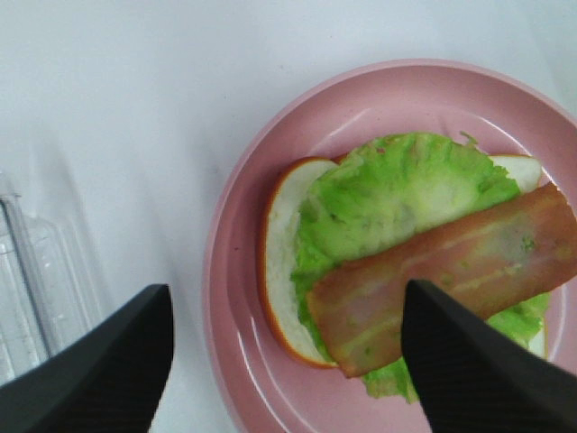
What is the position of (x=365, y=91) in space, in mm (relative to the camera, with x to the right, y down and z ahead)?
(38, -50, 212)

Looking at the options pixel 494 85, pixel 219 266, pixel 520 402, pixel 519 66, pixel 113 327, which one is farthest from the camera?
pixel 519 66

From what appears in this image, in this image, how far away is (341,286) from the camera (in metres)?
0.185

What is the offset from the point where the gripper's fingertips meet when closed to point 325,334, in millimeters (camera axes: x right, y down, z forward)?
(16, 25, 64)

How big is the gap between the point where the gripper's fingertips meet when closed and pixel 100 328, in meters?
0.048

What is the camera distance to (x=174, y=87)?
0.223 m

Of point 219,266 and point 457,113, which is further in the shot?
point 457,113

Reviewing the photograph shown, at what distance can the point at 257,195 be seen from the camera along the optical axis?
8.01 inches

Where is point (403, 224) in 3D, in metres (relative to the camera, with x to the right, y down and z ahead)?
(0.052, 0.012, 0.197)

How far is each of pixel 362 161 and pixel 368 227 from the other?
2.9 centimetres

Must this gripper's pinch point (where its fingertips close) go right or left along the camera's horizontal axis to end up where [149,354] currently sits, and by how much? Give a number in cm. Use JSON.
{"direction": "left", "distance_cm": 3.1}

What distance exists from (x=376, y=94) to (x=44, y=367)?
0.181 meters

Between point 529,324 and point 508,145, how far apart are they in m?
0.088

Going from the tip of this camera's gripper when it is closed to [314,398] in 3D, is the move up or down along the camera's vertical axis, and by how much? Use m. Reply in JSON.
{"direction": "down", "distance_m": 0.060}

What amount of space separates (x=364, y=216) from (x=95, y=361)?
135 mm

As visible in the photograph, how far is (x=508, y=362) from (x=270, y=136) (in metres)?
0.137

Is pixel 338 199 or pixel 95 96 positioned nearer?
pixel 338 199

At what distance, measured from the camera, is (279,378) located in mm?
201

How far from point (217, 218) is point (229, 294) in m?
0.034

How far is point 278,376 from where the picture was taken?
0.659ft

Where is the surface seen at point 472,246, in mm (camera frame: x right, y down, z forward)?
(80, 21, 193)

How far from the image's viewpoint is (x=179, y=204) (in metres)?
0.214

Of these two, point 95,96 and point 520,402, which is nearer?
point 520,402

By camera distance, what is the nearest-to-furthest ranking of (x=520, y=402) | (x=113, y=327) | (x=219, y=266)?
(x=520, y=402) < (x=113, y=327) < (x=219, y=266)

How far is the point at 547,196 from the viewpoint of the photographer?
202mm

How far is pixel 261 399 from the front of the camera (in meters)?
0.191

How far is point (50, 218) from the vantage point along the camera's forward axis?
0.672 ft
